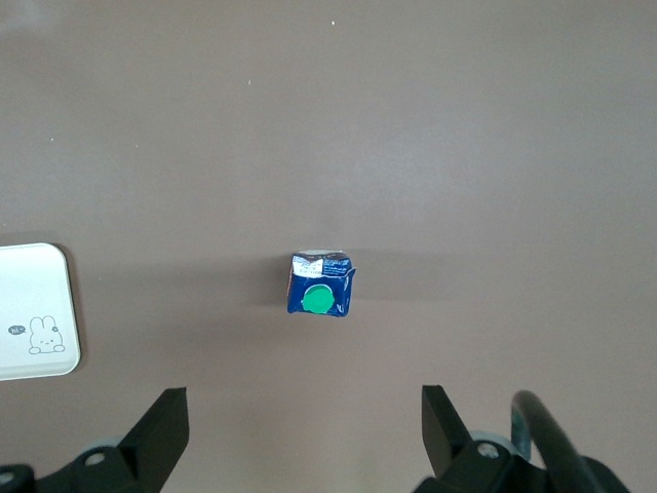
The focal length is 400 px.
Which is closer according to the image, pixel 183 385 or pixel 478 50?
pixel 478 50

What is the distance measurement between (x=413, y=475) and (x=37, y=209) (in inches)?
30.24

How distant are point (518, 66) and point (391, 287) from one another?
0.399m

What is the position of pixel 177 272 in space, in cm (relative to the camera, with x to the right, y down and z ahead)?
(-25.1, 4.0, 64.7)

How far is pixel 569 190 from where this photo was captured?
0.632 metres

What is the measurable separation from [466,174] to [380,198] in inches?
5.61

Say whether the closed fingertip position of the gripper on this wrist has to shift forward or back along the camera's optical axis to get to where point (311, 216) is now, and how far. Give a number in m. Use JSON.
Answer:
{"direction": "forward", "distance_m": 0.474}

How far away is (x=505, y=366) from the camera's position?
662 millimetres

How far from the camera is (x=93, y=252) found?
643 mm

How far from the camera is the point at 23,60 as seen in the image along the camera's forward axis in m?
0.614

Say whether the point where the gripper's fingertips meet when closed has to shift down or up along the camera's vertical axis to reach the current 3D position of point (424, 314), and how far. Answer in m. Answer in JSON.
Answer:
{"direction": "down", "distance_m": 0.050}

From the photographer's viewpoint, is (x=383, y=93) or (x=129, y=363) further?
(x=129, y=363)

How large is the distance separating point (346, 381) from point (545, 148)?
0.496 metres

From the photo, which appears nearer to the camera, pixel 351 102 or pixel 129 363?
pixel 351 102

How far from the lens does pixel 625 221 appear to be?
2.090 feet

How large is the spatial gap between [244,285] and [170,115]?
292 millimetres

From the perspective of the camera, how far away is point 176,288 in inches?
25.55

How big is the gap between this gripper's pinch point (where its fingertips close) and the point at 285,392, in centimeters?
54.0

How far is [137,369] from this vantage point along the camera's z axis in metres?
0.663

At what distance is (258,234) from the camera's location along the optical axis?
2.101ft

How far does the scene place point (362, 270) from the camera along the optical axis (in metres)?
0.646

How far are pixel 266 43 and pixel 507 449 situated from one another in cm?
63.7

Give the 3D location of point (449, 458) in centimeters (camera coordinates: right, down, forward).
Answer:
(3.4, 6.1, 11.4)

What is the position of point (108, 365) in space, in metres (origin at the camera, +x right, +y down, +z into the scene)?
(-0.374, 0.197, 0.662)

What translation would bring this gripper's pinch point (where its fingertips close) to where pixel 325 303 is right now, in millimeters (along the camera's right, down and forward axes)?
(5, 2, 280)
